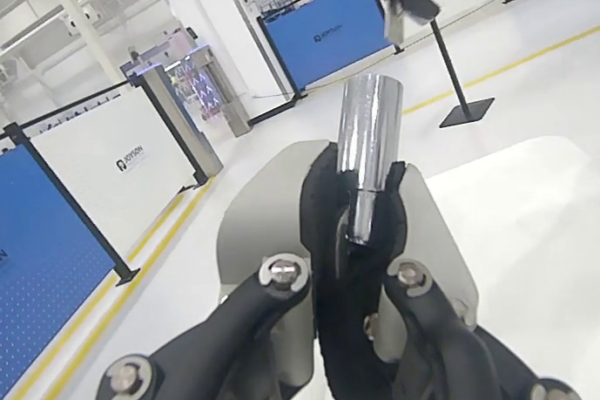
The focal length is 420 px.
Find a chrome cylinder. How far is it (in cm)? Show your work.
Position in the image: (370, 99)
Opposite edges: (338, 155), (394, 161)
Size in pixels = √((394 - 338)² + (161 - 155)²) = 56 px
True size ≈ 1.7 cm
Depth = focal length · true size / size in pixels = 420 · 1.7 / 56 = 12.8 cm
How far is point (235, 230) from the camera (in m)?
0.100
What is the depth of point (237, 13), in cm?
469.1
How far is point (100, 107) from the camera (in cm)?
315.6
